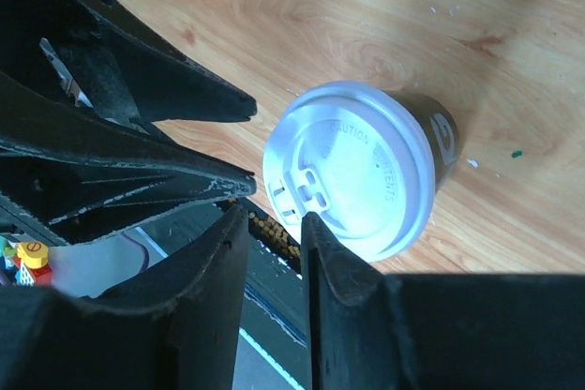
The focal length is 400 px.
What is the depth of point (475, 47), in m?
0.23
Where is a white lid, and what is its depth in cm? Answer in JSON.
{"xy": [347, 155], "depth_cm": 18.2}
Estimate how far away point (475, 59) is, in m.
0.23
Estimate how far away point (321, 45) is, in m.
0.30
